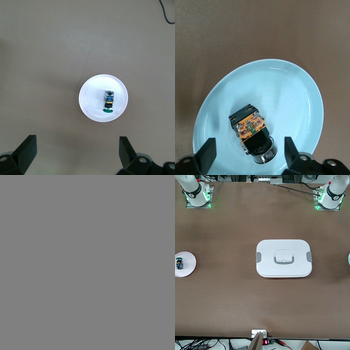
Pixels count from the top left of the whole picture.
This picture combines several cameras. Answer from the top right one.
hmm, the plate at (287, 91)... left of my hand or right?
Right

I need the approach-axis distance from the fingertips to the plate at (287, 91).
Around 4.2 centimeters

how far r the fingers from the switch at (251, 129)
Around 1.8 centimeters

